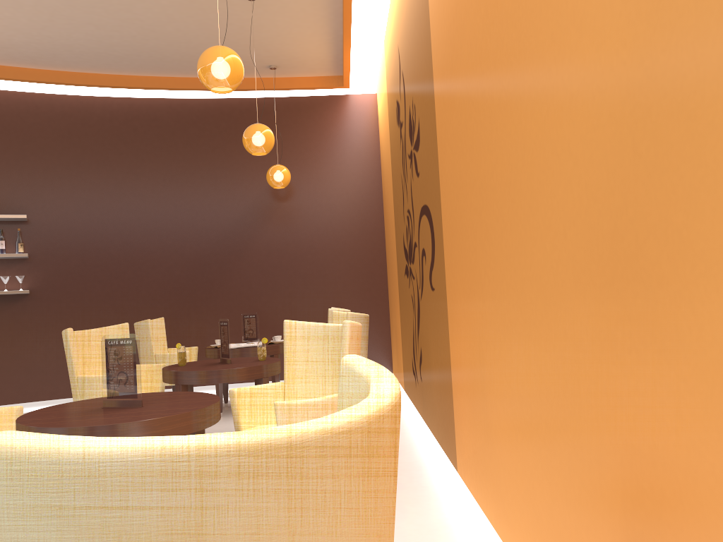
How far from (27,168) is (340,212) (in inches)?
150

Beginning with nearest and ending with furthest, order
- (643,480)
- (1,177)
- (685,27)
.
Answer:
(685,27) → (643,480) → (1,177)

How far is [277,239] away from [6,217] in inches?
123

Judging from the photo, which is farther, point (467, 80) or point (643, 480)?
point (467, 80)

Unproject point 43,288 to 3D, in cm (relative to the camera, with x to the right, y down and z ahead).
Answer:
(-380, 21, 747)

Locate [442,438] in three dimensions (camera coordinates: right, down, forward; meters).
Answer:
(0.52, 1.09, 4.06)

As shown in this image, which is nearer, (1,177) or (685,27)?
(685,27)

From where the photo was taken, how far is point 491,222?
243 cm

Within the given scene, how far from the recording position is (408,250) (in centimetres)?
549

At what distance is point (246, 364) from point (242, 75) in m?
2.00

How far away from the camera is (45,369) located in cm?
742

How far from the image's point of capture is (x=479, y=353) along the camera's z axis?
278cm

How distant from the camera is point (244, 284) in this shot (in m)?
8.08

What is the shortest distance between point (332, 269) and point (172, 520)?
7.58 metres

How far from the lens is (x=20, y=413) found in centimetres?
310

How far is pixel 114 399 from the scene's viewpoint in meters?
2.89

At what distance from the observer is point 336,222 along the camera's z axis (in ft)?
26.9

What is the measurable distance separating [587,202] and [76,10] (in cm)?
601

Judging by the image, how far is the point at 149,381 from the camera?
5.01 m

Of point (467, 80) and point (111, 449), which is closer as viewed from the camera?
point (111, 449)

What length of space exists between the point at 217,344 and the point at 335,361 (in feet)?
11.4

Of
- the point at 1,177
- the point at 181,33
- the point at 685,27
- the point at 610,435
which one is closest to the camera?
the point at 685,27

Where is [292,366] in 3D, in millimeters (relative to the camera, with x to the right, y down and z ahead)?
(-382, 531, 3476)
